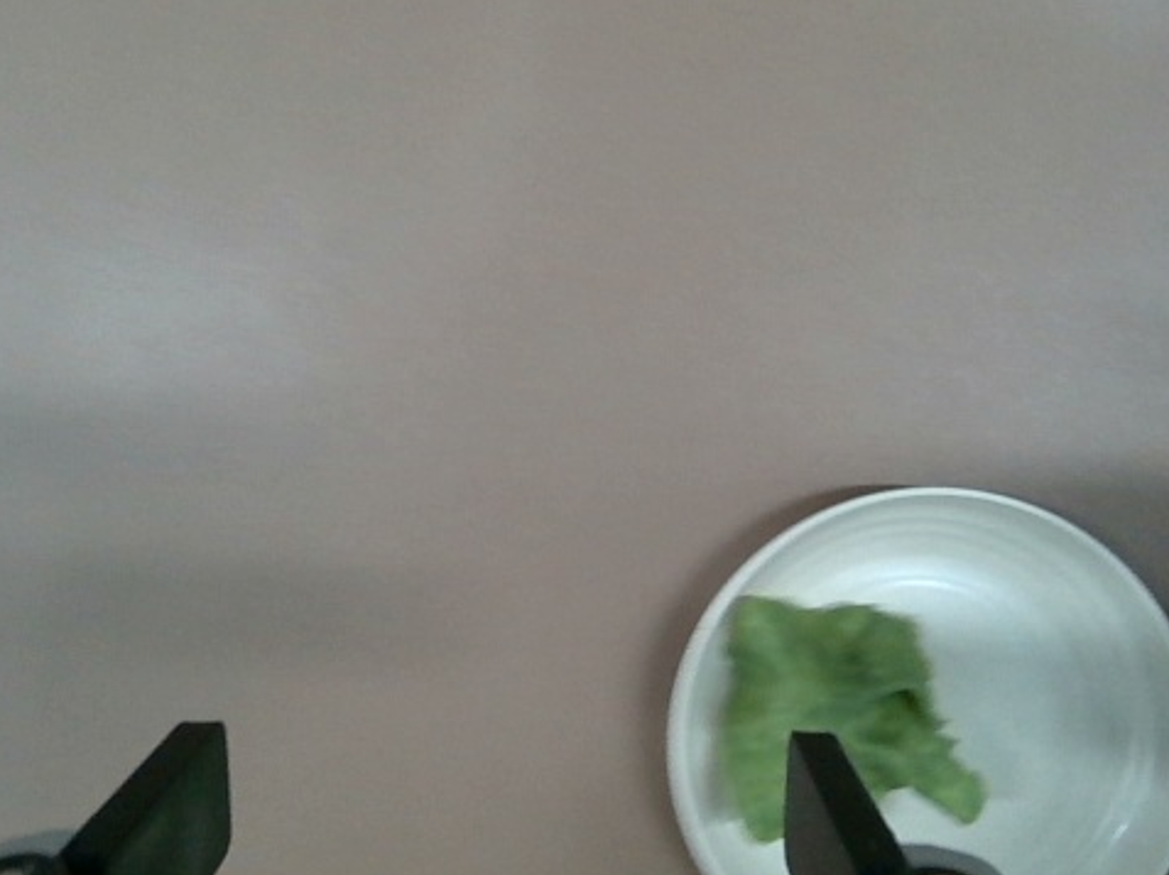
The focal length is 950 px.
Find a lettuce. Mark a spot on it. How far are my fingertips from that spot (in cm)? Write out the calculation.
Where the fingertips would meet: at (509, 776), depth: about 16.4 cm
Lettuce: at (841, 670), depth: about 35.6 cm
Forward = object depth - fingertip depth = 35.6 - 16.4 = 19.2 cm
Right of the fingertips: about 11.3 cm
Down from the fingertips: about 3.3 cm
Total distance = sqrt(forward^2 + right^2 + down^2) = sqrt(19.2^2 + 11.3^2 + 3.3^2) = 22.5 cm
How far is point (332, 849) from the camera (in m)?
0.393
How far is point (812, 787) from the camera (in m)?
0.133
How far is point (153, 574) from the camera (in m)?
0.396
